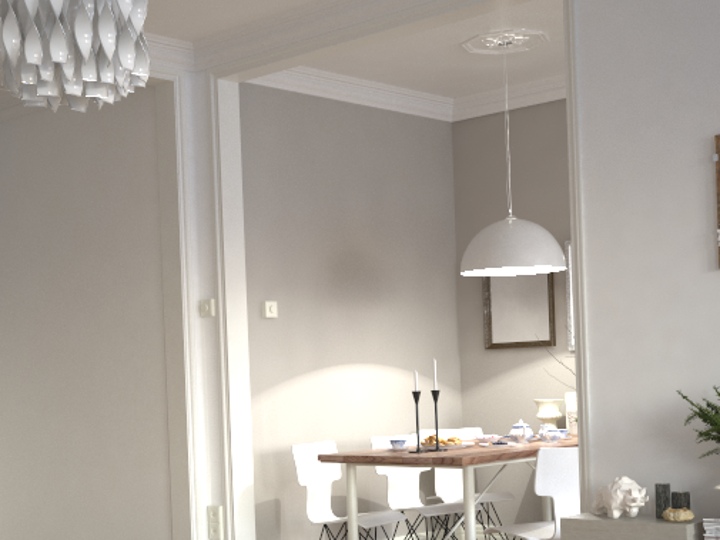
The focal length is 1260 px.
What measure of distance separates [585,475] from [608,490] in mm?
354

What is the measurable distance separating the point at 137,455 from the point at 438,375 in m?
2.11

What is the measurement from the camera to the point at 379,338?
290 inches

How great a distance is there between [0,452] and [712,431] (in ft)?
14.8

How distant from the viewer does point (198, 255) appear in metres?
6.34

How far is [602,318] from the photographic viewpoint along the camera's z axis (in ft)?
16.0

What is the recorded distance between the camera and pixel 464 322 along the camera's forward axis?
26.0ft

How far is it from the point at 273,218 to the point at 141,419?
128cm

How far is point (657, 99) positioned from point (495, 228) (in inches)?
68.9

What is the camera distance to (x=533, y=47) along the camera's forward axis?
675cm

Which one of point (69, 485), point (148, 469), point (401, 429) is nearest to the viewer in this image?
point (148, 469)

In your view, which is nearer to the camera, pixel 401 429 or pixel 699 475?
pixel 699 475

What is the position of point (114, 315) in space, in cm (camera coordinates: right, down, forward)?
(-129, 24, 660)

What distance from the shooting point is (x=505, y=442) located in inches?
256

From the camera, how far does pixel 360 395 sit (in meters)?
7.18

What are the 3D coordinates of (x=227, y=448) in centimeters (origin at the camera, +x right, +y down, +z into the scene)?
(-66, 88, 620)

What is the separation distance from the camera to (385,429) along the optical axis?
7.33m

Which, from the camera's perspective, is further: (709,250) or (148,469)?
(148,469)

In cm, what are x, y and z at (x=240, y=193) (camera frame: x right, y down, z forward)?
(-60, -38, 639)

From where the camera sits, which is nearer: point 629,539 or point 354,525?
point 629,539

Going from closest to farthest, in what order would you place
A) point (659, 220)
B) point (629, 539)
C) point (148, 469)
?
point (629, 539)
point (659, 220)
point (148, 469)

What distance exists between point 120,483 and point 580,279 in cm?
286

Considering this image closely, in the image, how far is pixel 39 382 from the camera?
7035mm
